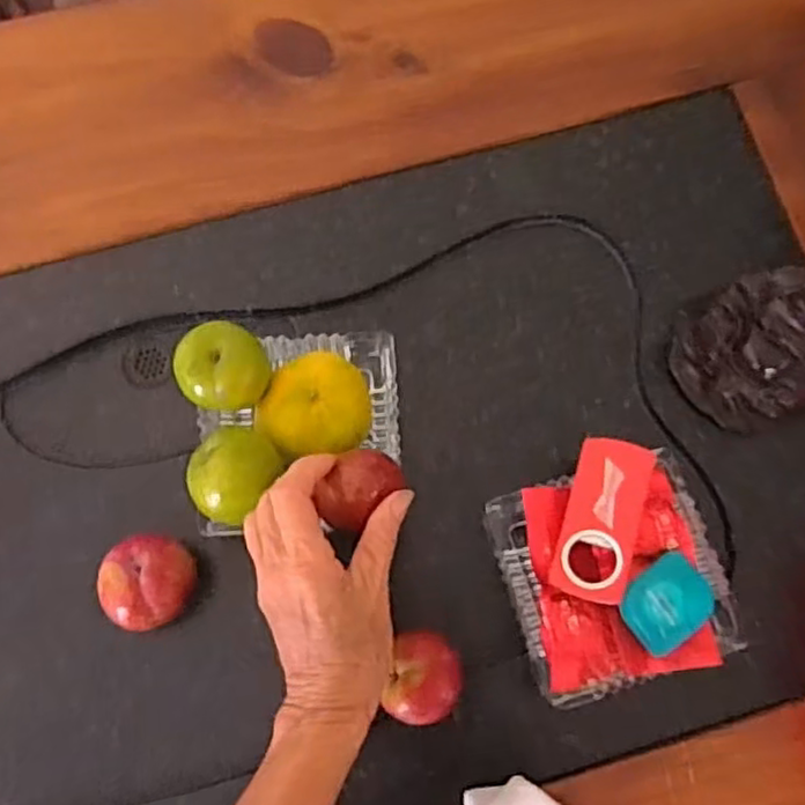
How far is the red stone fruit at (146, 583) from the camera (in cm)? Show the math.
Opposite edges: (95, 583), (196, 583)
Real size: about 5.9 cm
Apparent size = 196 - 95 = 101 px
Focal length: about 800 px
Depth = focal length * real size / apparent size = 800 * 5.9 / 101 = 46.7 cm
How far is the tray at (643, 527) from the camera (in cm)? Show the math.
Opposite edges: (587, 438), (667, 674)
Real size: about 14.6 cm
Apparent size = sqrt((667 - 587)^2 + (674 - 438)^2) = 249 px
Depth = focal length * real size / apparent size = 800 * 14.6 / 249 = 46.9 cm
